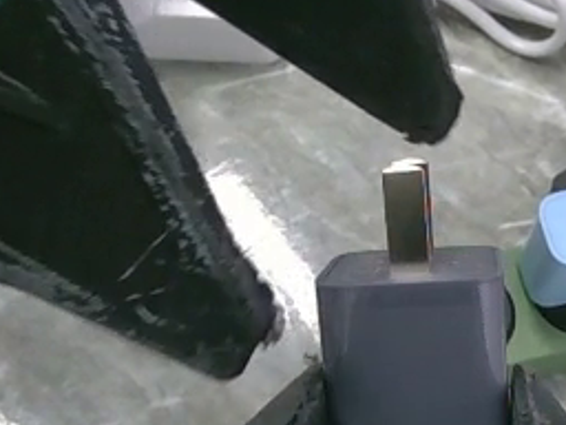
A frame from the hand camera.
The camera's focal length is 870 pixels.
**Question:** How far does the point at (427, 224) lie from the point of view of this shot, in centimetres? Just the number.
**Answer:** 13

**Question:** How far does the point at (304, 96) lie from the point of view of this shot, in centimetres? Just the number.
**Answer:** 40

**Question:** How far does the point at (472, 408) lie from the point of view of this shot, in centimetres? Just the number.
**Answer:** 12

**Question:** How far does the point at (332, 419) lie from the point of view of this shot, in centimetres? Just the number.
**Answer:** 13

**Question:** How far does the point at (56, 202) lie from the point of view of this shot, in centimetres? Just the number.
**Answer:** 11

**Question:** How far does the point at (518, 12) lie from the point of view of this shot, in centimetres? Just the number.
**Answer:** 39

